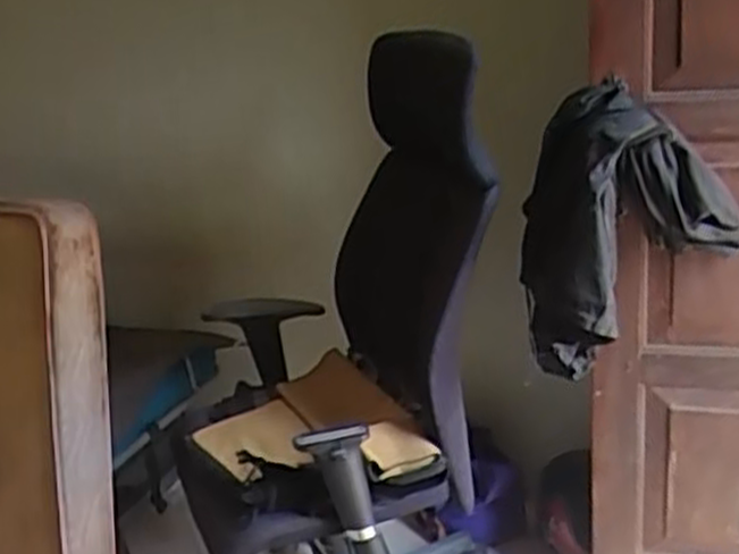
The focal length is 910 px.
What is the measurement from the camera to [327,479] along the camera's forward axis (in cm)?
151.4

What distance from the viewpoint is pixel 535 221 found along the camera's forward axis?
5.285 ft

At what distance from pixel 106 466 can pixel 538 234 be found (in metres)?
0.921

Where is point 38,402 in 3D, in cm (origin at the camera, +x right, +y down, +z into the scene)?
(-65.3, 24.7, 180.5)

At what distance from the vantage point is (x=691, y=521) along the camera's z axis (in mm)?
1760

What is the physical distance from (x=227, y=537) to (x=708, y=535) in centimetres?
93.0

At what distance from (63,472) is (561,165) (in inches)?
41.67

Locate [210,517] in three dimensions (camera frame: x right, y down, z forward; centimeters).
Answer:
(-28.6, 43.3, 164.4)

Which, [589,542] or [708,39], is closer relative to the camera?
[708,39]

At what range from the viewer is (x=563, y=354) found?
1.622 meters

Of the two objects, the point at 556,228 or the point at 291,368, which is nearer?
the point at 556,228

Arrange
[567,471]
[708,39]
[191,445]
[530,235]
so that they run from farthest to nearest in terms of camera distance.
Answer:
1. [567,471]
2. [191,445]
3. [530,235]
4. [708,39]

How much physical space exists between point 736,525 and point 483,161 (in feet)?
2.826

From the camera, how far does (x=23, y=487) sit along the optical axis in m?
1.835

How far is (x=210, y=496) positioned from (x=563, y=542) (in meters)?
0.816

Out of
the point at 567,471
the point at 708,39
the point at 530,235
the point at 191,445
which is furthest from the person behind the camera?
the point at 567,471

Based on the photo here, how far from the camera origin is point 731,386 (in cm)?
165.5

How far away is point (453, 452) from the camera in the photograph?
1637 millimetres

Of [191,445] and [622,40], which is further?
[191,445]

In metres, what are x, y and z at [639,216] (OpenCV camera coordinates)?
(0.467, -0.105, 1.563)

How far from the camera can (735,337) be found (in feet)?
5.319

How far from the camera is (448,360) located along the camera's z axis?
5.273ft

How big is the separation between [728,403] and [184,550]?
1254 millimetres
